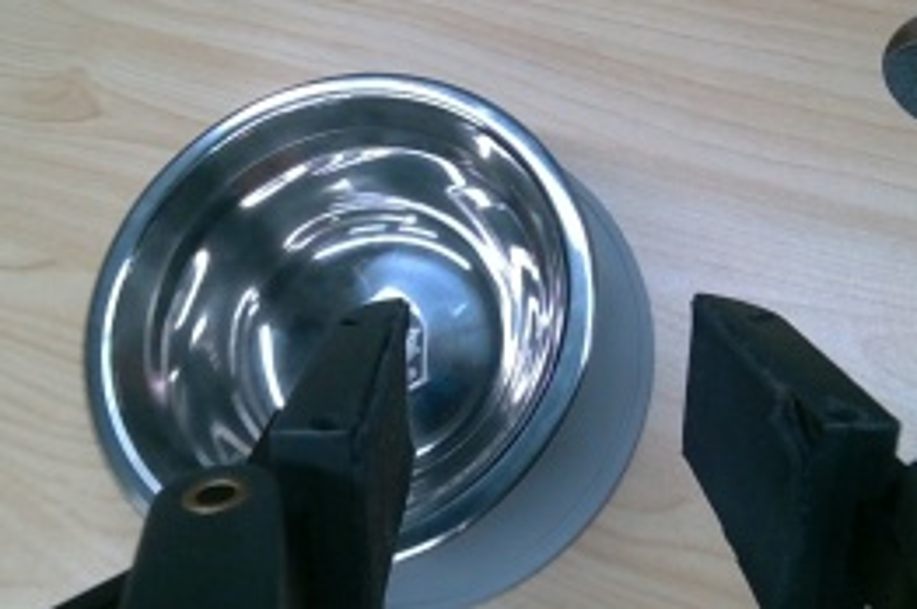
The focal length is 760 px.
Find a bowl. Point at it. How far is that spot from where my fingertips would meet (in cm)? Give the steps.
Where the fingertips would meet: at (548, 348), depth: about 11.2 cm
Bowl: at (369, 190), depth: about 23.3 cm
Ahead = object depth - fingertip depth = 23.3 - 11.2 = 12.1 cm
Right of the fingertips: about -4.5 cm
Down from the fingertips: about -4.1 cm
Straight-line distance = sqrt(ahead^2 + right^2 + down^2) = sqrt(12.1^2 + (-4.5)^2 + (-4.1)^2) = 13.5 cm
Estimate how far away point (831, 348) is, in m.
0.220
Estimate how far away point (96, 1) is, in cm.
32.1
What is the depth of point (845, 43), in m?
0.253
